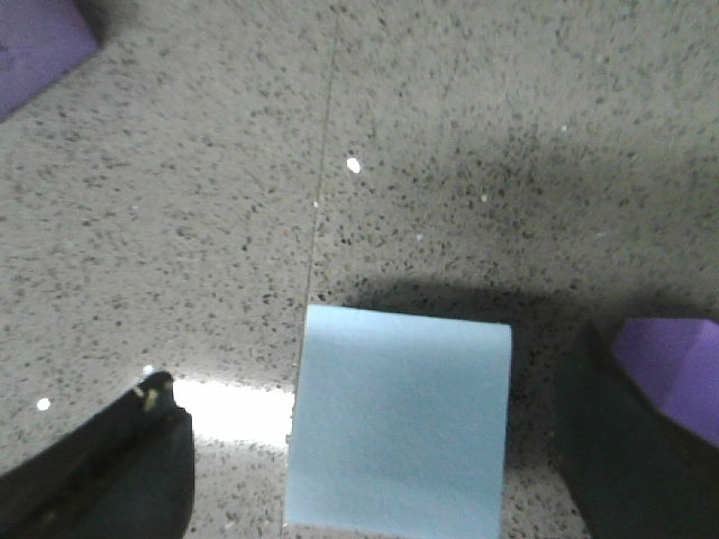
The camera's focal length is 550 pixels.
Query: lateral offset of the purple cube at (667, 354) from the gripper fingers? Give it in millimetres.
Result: right: 83
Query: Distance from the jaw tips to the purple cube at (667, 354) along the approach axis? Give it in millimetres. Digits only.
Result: 38
